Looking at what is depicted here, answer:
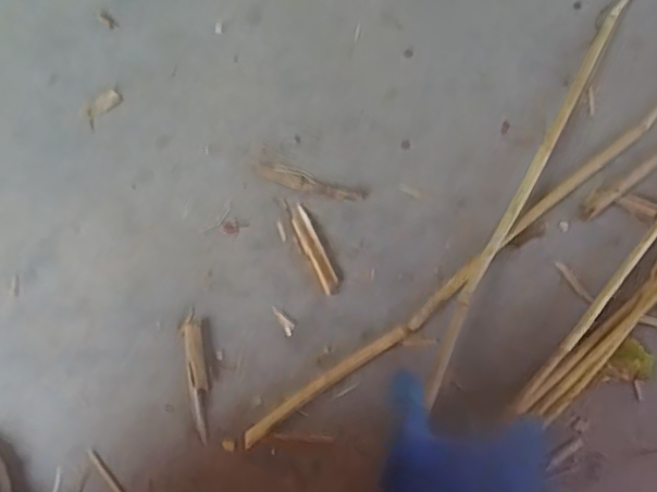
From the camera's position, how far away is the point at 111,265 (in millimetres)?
610

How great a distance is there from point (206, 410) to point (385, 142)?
0.991 ft

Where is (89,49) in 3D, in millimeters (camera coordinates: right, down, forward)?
(-238, -196, 650)

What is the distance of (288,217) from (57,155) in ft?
0.76

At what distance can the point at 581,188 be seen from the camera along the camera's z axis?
619 millimetres

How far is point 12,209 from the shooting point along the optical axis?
621 millimetres

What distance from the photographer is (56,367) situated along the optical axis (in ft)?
1.96

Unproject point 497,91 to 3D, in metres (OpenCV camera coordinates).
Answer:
(0.168, -0.152, 0.646)

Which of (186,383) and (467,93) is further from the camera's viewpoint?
(467,93)

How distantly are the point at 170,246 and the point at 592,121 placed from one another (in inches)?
16.62

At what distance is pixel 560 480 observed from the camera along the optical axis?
1.875 ft

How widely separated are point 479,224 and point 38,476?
1.516 ft

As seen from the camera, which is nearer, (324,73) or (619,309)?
(619,309)

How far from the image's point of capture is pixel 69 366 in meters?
0.60

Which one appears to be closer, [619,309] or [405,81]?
[619,309]

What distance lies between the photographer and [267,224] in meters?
0.62

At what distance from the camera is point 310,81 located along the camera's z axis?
0.64 m

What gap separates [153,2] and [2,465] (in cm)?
45.8

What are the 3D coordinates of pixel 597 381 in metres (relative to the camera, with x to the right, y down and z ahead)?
(0.239, 0.120, 0.579)

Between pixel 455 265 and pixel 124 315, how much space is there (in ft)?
1.02

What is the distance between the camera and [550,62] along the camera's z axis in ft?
2.12
